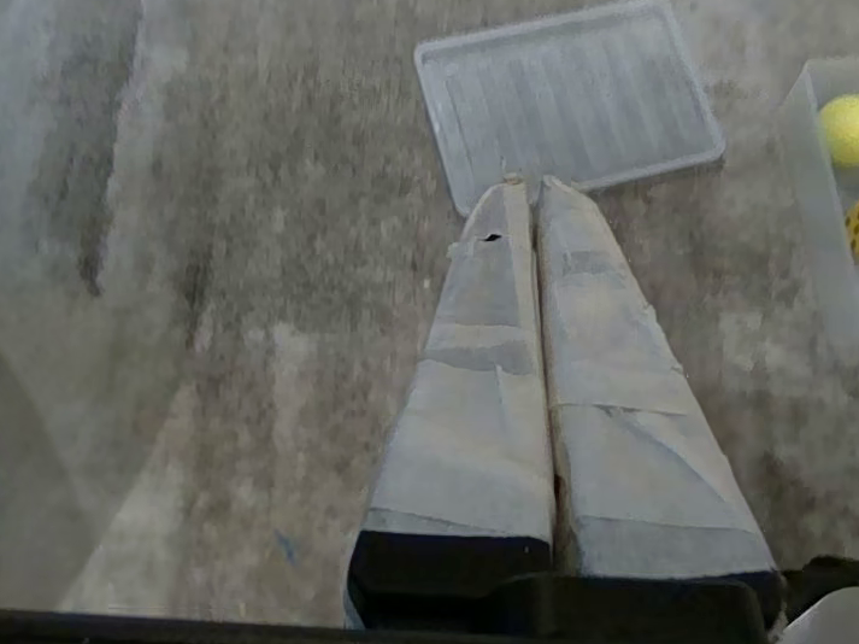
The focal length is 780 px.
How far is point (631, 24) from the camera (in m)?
0.80
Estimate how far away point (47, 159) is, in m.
0.72
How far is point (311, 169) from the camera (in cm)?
73.6
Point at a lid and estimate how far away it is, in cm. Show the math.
Pixel: (569, 94)
Opposite edges: (434, 132), (698, 76)
Size in pixels = √((698 − 434)² + (132 − 76)²) = 270 px
Actual size ≈ 27.5 cm
Distance from the camera = focal length × actual size / size in pixels = 780 × 27.5 / 270 = 79.4 cm
